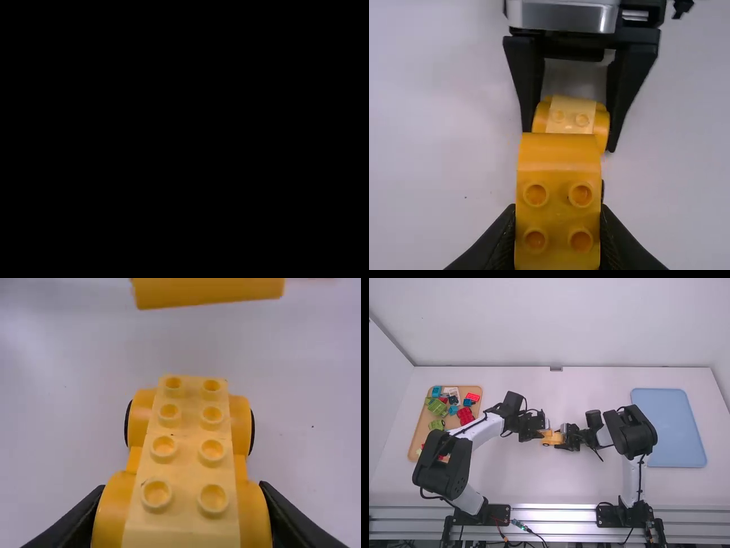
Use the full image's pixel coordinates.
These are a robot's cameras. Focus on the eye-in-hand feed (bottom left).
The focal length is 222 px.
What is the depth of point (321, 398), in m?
0.155
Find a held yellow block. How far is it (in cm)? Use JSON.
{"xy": [208, 290], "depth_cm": 4.6}
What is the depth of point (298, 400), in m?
0.153
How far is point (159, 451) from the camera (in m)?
0.075
